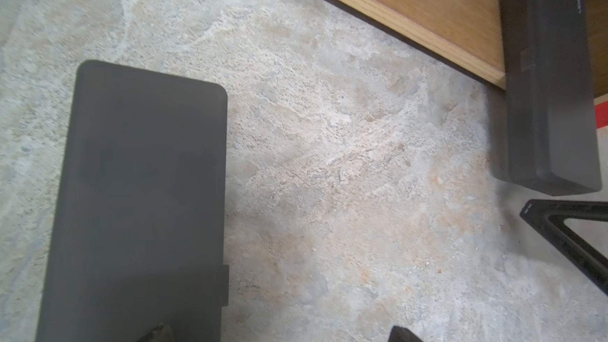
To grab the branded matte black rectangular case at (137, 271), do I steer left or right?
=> left
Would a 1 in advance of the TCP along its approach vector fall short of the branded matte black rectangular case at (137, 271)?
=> no
